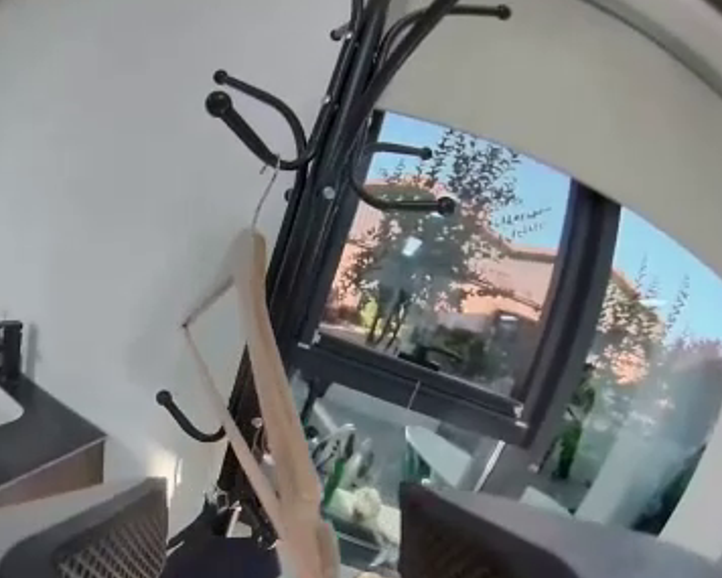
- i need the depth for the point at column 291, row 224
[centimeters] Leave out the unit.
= 30.6
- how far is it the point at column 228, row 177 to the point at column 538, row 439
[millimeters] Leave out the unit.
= 1038
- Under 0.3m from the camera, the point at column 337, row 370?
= no
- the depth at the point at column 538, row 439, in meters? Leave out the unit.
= 0.796
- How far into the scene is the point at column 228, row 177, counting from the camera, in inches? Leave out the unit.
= 22.7
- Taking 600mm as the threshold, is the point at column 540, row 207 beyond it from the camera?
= yes
